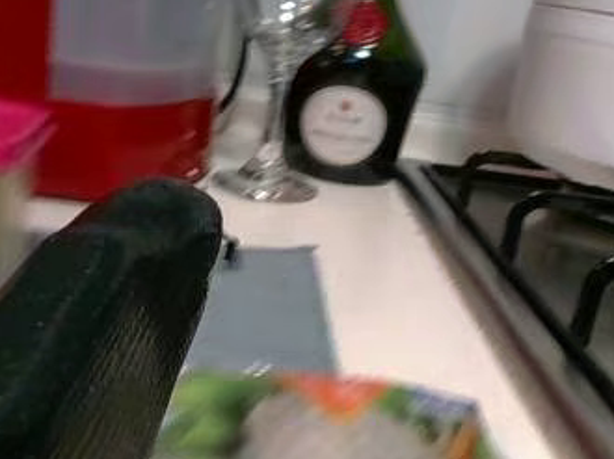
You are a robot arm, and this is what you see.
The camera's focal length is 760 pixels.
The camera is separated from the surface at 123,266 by 2.9 in.
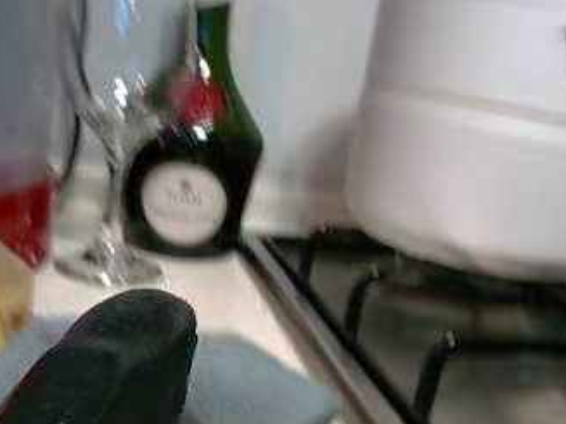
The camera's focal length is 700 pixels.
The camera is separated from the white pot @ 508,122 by 15.9 in.
